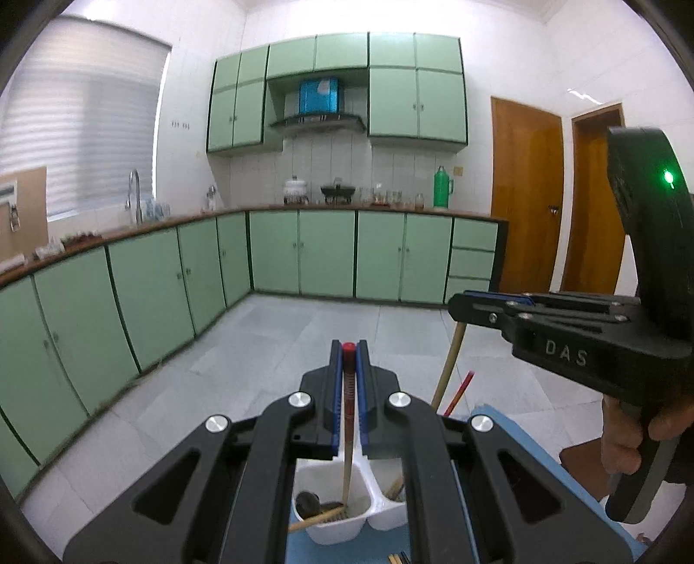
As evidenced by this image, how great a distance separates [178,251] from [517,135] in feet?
10.150

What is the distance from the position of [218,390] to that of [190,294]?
2.206 ft

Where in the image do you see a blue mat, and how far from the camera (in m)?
(515,427), 0.377 m

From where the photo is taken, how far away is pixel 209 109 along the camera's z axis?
1.962m

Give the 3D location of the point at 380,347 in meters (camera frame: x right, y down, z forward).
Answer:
(0.192, 0.380, 1.590)

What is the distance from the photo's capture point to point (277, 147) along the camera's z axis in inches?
92.63

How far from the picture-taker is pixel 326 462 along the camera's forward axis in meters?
0.225

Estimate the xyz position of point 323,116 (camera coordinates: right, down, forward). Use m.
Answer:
(-0.204, -1.358, 1.850)

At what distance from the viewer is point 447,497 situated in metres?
0.040

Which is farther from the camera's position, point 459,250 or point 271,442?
point 459,250

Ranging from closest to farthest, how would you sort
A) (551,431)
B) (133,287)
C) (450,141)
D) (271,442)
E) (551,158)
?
(271,442), (551,431), (133,287), (450,141), (551,158)

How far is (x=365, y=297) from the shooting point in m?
2.205

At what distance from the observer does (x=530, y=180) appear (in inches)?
83.56

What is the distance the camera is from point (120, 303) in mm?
942

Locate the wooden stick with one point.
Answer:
(449,369)

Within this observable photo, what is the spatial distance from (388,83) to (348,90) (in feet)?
2.097

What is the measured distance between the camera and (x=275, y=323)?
72.74 inches

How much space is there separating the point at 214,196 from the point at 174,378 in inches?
70.43

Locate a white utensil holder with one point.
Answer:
[342, 526]

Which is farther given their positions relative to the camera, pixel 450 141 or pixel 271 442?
pixel 450 141

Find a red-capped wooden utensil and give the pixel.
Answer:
(348, 390)
